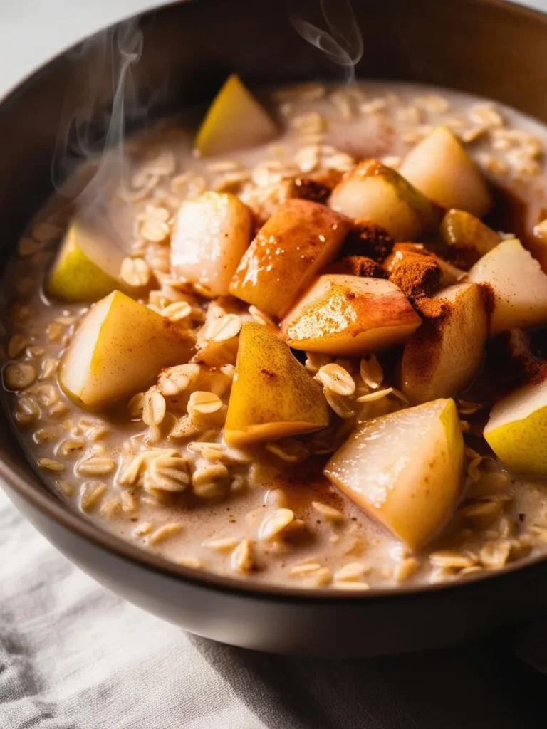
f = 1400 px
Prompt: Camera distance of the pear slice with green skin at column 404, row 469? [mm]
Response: Estimated at 346 mm.

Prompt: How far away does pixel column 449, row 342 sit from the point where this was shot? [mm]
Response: Somewhere near 369 mm.

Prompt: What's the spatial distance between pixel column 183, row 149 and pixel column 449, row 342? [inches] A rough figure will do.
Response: About 5 in.

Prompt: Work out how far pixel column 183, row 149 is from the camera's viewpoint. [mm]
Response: 461 mm or so.

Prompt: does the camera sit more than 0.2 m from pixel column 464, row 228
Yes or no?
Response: yes

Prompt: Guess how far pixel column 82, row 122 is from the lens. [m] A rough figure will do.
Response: Looks like 0.46 m.

